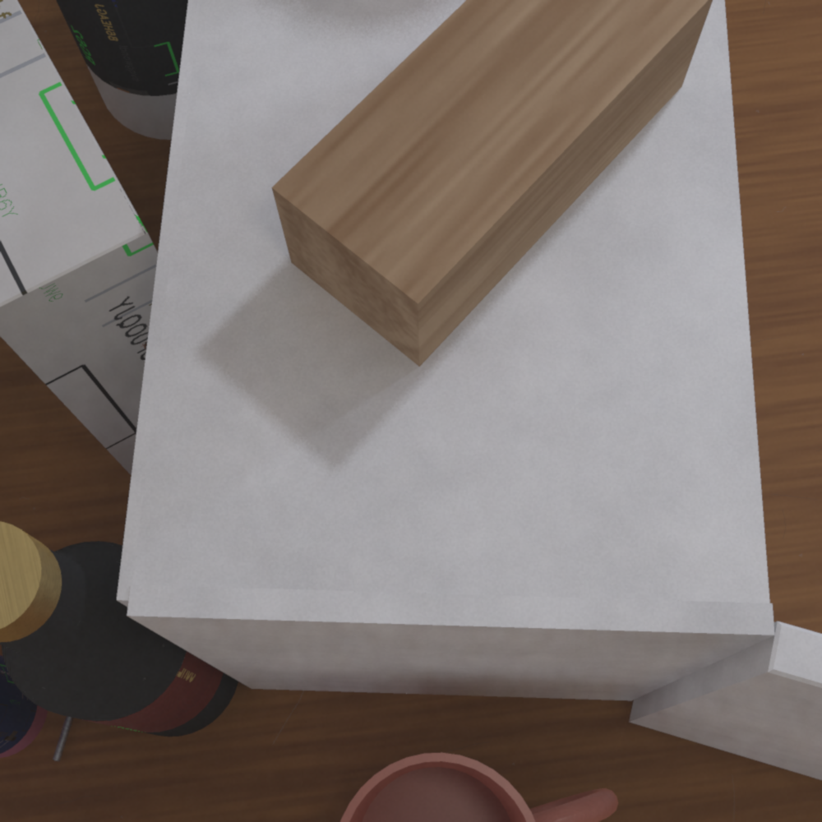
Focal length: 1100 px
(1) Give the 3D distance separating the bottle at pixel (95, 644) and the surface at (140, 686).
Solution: 1.4 in
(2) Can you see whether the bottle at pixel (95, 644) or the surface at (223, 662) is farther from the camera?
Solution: the surface at (223, 662)
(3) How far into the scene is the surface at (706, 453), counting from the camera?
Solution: 12.2 in
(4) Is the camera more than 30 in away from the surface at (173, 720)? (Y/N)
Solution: N
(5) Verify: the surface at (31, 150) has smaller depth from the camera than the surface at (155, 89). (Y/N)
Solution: Y
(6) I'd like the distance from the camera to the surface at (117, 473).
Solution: 21.3 in
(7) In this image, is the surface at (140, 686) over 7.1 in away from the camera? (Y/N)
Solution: Y
